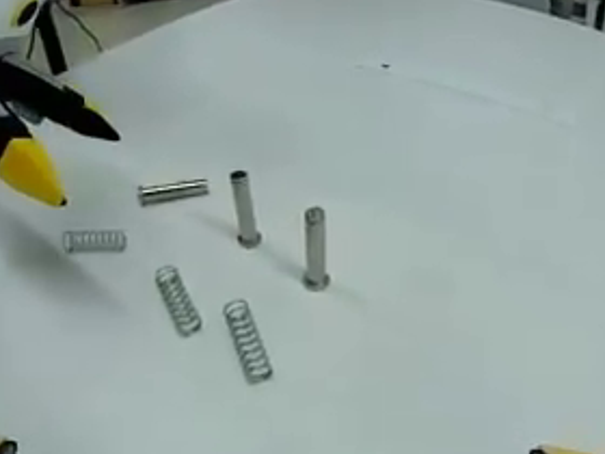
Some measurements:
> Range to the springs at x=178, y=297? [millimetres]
Roughly 282 mm.
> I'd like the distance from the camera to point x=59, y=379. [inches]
Roughly 9.6 in.
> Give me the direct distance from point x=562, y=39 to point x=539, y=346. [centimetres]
Roughly 74.4 cm.
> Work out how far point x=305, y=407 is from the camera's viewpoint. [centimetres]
Roughly 23.3 cm.
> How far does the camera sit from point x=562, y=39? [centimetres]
Roughly 73.4 cm.
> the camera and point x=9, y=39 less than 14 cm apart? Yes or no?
No.
